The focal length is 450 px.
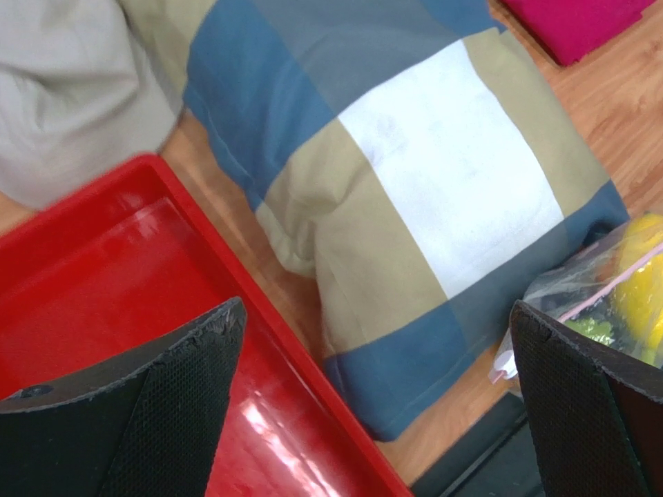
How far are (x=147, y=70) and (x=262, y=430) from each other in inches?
16.32

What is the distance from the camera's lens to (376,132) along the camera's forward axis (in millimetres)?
392

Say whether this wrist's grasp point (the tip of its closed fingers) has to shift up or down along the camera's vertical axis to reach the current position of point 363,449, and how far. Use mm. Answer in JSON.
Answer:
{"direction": "down", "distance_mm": 162}

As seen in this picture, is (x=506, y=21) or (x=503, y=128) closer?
(x=503, y=128)

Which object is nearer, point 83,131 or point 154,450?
point 154,450

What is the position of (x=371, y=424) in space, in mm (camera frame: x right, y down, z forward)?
(41, 175, 441)

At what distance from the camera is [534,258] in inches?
15.99

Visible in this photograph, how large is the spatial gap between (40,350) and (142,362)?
0.471 metres

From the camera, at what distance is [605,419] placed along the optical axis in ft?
0.261

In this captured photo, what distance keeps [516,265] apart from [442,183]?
0.346 feet

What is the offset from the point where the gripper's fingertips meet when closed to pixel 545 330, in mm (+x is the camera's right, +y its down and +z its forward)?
(40, 1, -37)

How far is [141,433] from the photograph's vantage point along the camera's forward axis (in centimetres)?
8.8

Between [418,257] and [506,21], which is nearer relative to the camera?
[418,257]

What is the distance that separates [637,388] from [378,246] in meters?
0.325

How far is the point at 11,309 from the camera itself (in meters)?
0.491

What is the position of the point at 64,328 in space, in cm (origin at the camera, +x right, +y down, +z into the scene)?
(-27.3, 8.2, 49.0)

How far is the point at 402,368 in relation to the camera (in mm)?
419

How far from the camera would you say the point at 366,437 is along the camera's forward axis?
405mm

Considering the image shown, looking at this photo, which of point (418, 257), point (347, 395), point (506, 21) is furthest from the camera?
point (506, 21)

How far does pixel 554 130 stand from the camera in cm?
40.7

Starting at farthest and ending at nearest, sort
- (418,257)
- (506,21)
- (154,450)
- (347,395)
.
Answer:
(506,21), (347,395), (418,257), (154,450)

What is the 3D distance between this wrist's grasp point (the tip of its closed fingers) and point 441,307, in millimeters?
267

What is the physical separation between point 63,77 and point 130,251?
184 millimetres

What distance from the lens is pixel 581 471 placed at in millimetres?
89

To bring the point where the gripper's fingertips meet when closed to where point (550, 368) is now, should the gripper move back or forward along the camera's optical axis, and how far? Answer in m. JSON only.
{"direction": "back", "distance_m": 0.042}

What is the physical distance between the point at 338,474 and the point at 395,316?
7.44 inches

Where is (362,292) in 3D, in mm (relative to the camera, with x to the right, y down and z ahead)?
(30, 40, 406)
